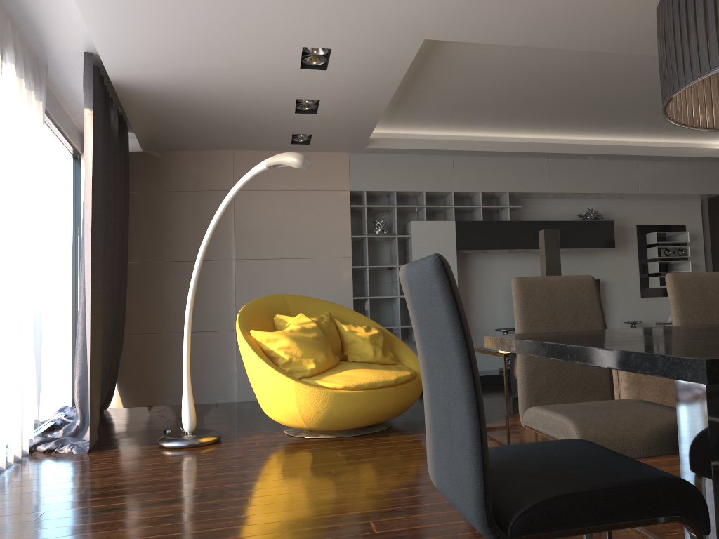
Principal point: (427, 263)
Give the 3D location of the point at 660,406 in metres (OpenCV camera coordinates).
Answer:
(0.79, 0.49, 2.10)

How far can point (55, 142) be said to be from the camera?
5.22m

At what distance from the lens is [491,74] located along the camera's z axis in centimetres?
492

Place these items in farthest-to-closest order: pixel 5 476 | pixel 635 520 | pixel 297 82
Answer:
pixel 297 82 → pixel 5 476 → pixel 635 520

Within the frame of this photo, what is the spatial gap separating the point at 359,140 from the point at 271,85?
5.26ft

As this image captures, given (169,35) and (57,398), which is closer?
(169,35)

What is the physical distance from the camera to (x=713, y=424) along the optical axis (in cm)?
148

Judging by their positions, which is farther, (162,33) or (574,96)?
(574,96)

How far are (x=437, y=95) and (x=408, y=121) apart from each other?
2.52 feet

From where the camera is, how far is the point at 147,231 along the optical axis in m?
6.06

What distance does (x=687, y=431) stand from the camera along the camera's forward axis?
1555 millimetres

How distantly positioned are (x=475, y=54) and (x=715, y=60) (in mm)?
3185

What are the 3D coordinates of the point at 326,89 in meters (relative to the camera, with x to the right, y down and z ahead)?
(-0.75, -1.30, 4.60)

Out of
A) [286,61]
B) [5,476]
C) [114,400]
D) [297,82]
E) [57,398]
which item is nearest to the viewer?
[5,476]

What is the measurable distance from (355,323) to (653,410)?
3.43 meters

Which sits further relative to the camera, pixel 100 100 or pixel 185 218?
pixel 185 218

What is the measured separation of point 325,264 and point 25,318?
9.27ft

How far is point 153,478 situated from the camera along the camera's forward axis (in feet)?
10.8

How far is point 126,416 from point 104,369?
2.26 ft

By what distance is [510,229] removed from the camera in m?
6.85

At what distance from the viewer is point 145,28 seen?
3.52m

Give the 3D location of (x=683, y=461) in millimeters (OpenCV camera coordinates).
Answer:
(652, 505, 1573)

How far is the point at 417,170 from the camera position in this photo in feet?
21.8
